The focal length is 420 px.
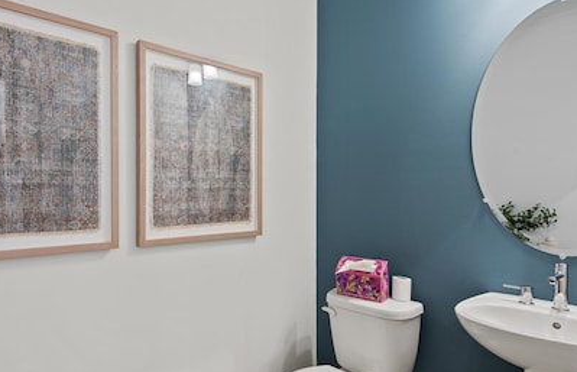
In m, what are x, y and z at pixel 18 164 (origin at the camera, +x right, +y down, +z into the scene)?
(-0.86, -0.07, 1.26)

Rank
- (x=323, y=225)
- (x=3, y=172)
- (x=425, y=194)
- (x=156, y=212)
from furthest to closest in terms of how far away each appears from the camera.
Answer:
1. (x=323, y=225)
2. (x=425, y=194)
3. (x=156, y=212)
4. (x=3, y=172)

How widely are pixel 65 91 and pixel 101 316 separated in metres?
0.80

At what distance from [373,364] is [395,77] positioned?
4.28ft

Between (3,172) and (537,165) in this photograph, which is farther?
(537,165)

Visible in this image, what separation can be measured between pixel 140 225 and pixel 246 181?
23.2 inches

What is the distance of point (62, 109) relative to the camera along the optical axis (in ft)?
4.47

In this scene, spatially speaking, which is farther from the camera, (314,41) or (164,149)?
(314,41)

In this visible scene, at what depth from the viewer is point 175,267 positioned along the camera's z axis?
171cm

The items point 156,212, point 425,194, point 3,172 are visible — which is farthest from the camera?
point 425,194

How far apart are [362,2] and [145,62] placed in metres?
1.21

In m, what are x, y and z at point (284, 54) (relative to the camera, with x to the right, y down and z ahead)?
(-0.03, -0.69, 2.20)

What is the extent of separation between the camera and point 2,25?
123 centimetres

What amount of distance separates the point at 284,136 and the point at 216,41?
2.00 feet

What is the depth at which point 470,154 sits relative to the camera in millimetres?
1840

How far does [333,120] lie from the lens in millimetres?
2330

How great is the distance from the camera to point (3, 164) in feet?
4.04

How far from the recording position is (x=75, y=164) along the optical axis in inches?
55.0

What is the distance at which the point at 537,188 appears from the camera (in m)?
1.70

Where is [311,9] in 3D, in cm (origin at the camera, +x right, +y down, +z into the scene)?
(12, -99, 237)

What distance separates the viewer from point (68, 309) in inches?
54.7

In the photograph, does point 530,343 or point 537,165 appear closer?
point 530,343

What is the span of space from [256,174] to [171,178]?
0.49 metres
